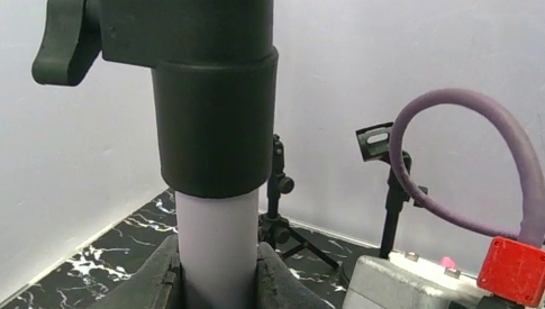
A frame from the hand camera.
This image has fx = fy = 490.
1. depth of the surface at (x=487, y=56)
It's 24.8 inches away.
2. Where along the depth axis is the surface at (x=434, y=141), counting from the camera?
About 27.4 inches.
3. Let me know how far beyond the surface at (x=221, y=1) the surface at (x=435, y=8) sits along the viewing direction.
Depth difference is 21.6 inches.
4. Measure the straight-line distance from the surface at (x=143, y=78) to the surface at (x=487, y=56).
~20.1 inches
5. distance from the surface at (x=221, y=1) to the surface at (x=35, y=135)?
I get 24.5 inches.
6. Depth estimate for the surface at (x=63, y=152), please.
Its depth is about 26.6 inches.
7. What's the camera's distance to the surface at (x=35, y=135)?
Somewhere near 24.7 inches.
